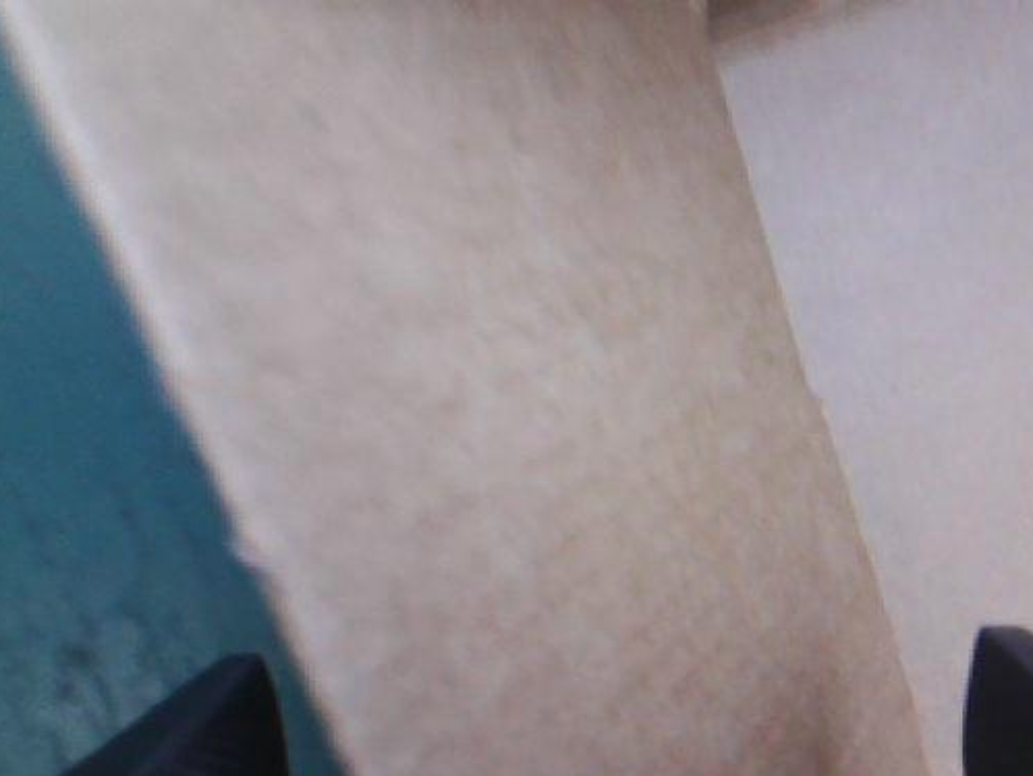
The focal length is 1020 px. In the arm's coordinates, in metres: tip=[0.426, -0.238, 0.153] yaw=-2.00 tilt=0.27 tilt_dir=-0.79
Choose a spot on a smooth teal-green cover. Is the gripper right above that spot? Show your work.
Smooth teal-green cover: pixel (102, 586)
Where the gripper would land: (581, 569)
Gap right in the image ≈ -0.088 m
Gap up in the image ≈ 0.002 m
Image right, in the arm's axes = (cos(yaw), sin(yaw)) = (cos(-2.00), sin(-2.00)) = (-0.416, -0.909)
Image up, in the arm's axes = (-sin(yaw), cos(yaw)) = (0.909, -0.416)
Move = gap right × image right + gap up × image up = -0.088 × (-0.416, -0.909) + 0.002 × (0.909, -0.416) = (0.038, 0.079) m
New position = tip + move = (0.426, -0.238) + (0.038, 0.079) = (0.464, -0.159) m
Distance to move = √(0.038² + 0.079²) = 0.088 m
Lined up (within 0.02 m)? 0.088 ≥ 0.02, so no
